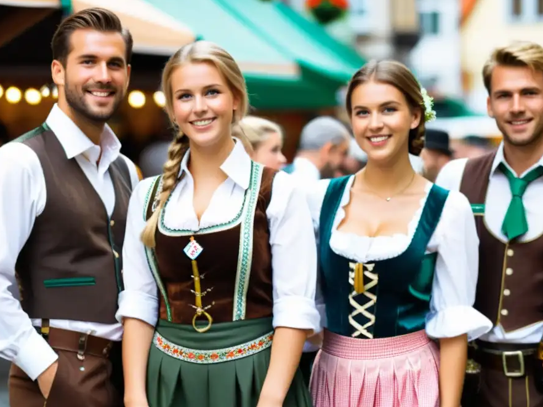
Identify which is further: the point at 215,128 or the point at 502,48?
the point at 502,48

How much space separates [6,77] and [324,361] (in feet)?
16.9

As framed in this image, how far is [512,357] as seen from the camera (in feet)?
8.94

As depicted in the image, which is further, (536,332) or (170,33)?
(170,33)

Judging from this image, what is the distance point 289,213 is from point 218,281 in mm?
273

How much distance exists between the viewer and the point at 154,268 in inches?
90.9

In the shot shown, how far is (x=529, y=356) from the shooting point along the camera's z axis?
272cm

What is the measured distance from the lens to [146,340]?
2.34m

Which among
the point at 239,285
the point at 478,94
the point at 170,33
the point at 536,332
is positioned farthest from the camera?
the point at 478,94

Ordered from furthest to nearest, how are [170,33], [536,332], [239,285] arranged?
[170,33], [536,332], [239,285]

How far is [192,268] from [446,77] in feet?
74.7

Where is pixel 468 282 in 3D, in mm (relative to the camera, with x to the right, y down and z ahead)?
(582, 234, 2404)

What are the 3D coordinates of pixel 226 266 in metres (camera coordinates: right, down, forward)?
(-0.12, 0.17, 2.22)

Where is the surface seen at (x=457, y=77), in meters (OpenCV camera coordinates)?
(5.56, -3.78, 24.15)

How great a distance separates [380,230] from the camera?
8.03ft

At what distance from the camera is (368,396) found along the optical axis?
2393 millimetres

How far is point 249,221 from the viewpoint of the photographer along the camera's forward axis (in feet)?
7.32

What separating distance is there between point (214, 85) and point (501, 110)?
1070 millimetres

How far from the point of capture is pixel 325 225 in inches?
98.2

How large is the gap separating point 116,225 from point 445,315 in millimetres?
1063

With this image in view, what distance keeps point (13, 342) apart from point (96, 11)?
3.47ft

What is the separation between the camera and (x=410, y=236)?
7.81 feet

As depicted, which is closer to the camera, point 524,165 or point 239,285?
point 239,285
